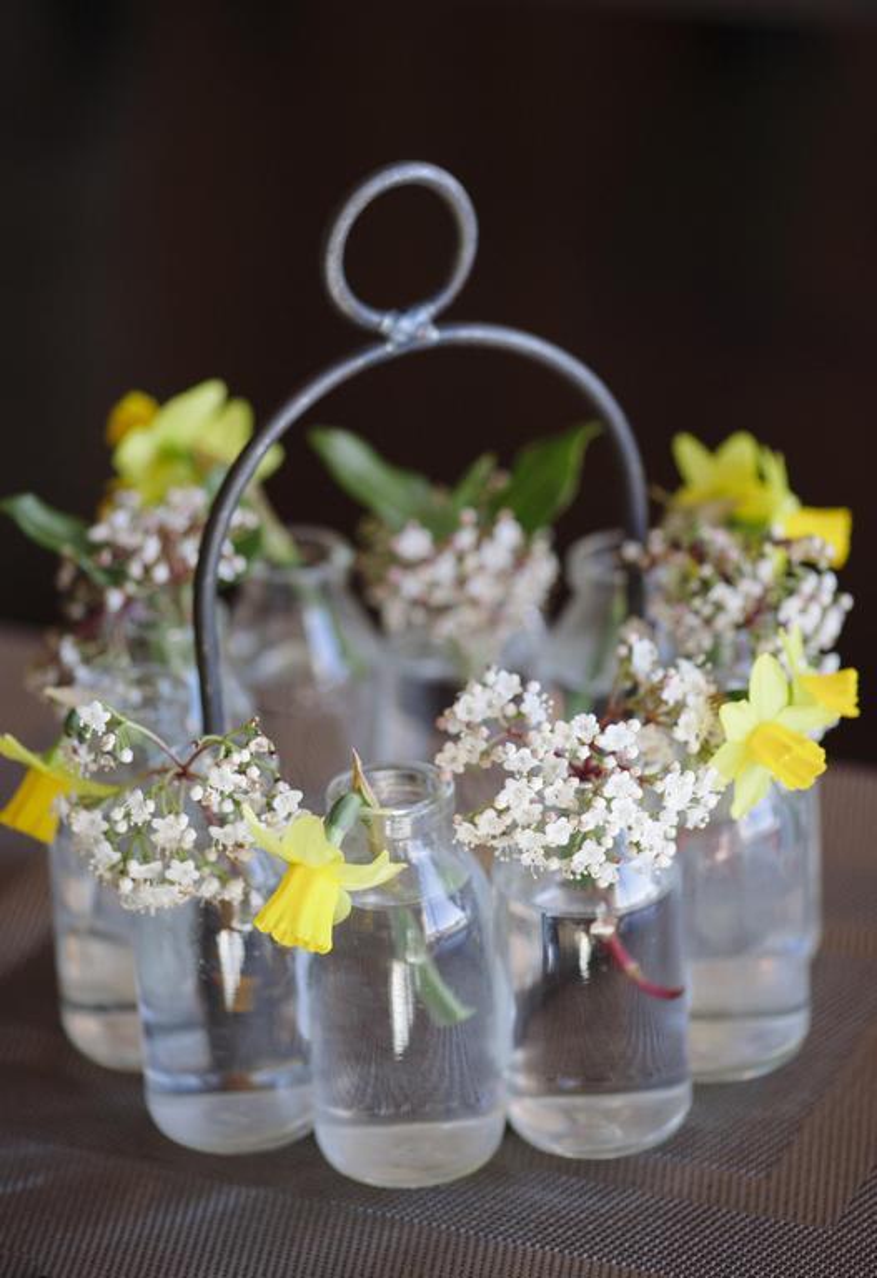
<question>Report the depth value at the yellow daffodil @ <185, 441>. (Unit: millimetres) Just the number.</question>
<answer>970</answer>
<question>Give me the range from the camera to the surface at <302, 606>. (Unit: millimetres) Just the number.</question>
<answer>1020</answer>
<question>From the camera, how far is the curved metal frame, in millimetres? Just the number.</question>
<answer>848</answer>
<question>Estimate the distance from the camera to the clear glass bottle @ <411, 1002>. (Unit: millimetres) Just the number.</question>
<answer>804</answer>
